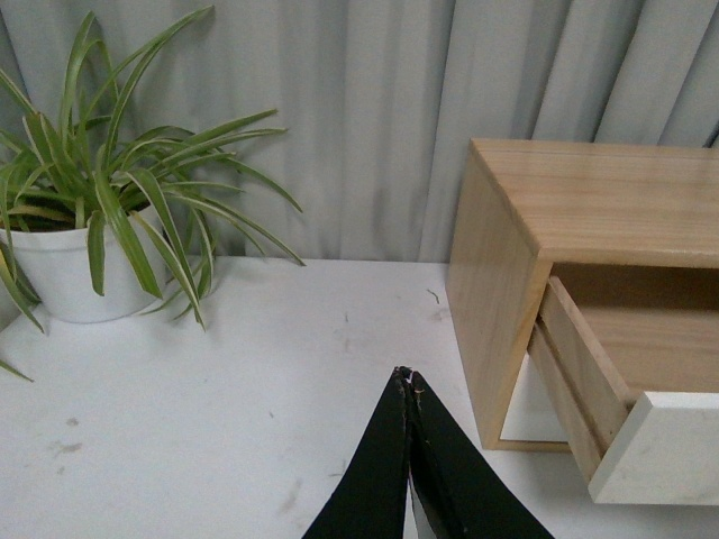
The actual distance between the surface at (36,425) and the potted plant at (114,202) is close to 22 cm.
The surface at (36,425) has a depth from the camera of 42 cm.
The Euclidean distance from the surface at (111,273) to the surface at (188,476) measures 25 cm.
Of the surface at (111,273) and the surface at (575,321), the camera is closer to the surface at (575,321).
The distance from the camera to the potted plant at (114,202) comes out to 44 cm.
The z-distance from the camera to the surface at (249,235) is 63 cm.
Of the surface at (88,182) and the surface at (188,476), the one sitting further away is the surface at (88,182).
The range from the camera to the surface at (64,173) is 48 cm.
